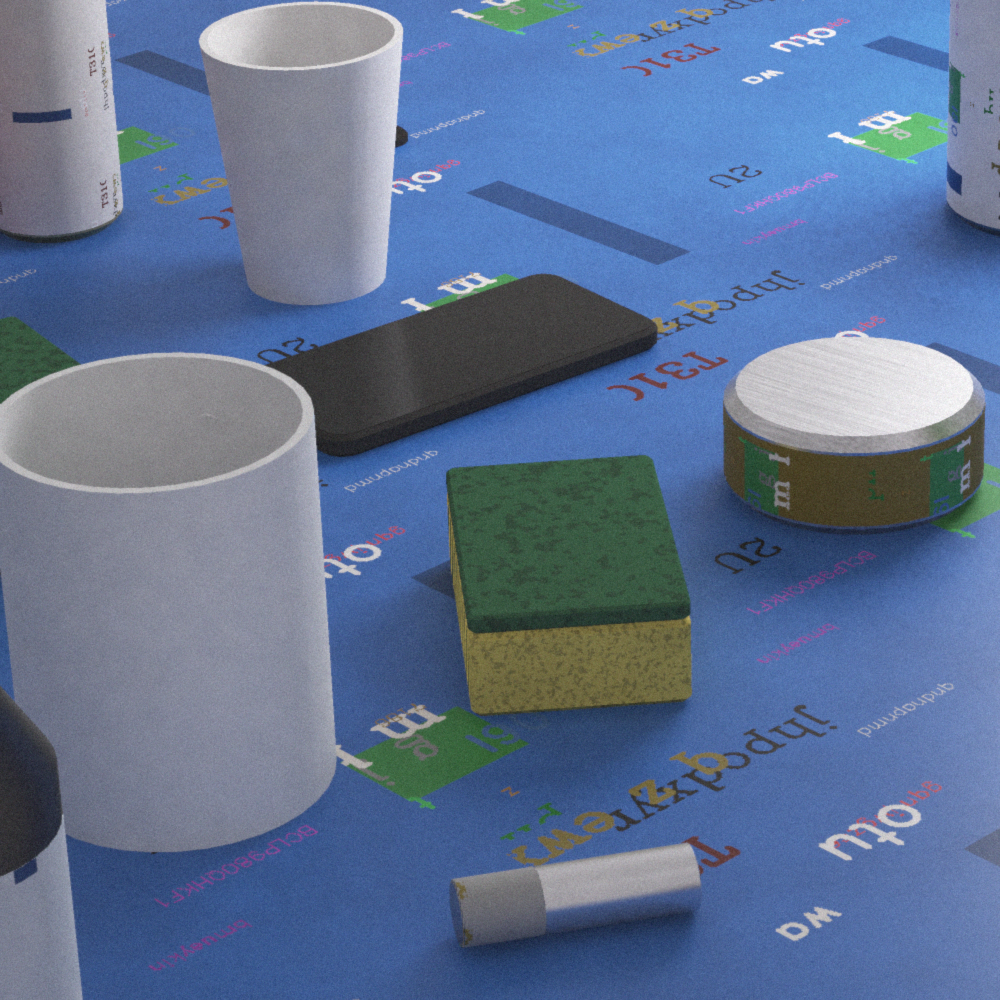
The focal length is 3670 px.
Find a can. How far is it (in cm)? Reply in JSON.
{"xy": [854, 435], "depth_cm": 116.0}
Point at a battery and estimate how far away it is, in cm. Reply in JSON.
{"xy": [575, 894], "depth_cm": 96.5}
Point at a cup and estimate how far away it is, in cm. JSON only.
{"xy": [307, 143], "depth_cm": 132.0}
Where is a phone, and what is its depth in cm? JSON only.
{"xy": [460, 360], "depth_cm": 128.7}
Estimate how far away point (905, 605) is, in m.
1.131
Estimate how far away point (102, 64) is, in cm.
140.0
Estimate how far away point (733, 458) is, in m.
1.190
